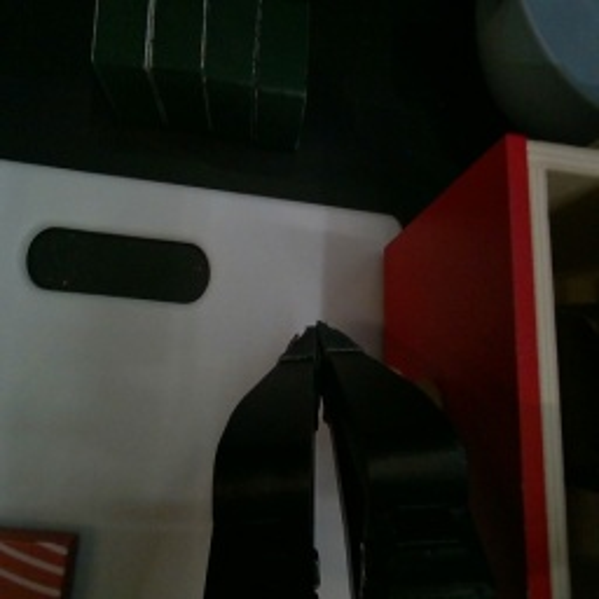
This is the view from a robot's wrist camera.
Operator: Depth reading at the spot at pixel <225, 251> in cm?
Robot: 19.1 centimetres
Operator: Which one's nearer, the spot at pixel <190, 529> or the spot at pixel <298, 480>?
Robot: the spot at pixel <298, 480>
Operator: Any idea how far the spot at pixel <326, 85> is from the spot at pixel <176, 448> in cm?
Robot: 17.0 centimetres
